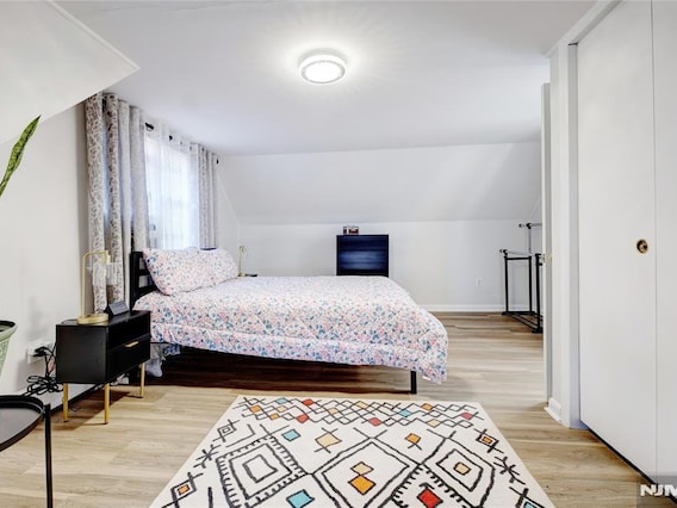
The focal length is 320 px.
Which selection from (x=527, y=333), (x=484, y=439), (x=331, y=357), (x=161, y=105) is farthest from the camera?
(x=527, y=333)

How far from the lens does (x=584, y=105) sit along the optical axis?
187 cm

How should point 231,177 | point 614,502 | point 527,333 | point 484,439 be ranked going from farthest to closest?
point 231,177
point 527,333
point 484,439
point 614,502

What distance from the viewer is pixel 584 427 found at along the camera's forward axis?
192 centimetres

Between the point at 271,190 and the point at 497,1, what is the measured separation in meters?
3.79

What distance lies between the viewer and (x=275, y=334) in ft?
7.85

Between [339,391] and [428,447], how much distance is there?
85 cm

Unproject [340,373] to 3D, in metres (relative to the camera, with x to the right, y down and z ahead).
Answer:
(0.01, 1.04, 2.76)

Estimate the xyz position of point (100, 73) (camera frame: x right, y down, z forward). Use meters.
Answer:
(-1.57, -1.19, 2.05)

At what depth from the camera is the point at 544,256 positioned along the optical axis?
2239 mm

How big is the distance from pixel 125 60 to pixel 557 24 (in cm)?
268

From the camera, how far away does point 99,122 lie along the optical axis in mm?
2364

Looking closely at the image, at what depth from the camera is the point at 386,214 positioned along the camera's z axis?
5.18 metres

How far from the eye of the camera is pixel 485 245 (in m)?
5.18

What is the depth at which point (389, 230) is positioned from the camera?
17.4ft

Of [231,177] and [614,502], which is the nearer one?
[614,502]

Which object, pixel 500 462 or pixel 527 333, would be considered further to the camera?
pixel 527 333

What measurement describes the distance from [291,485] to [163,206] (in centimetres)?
291

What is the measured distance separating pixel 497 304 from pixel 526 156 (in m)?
2.27

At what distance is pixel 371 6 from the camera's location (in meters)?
1.69

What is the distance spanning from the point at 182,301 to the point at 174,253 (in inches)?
21.0

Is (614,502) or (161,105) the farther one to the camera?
(161,105)

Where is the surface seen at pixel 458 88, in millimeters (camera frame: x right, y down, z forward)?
(977, -1354, 2630)
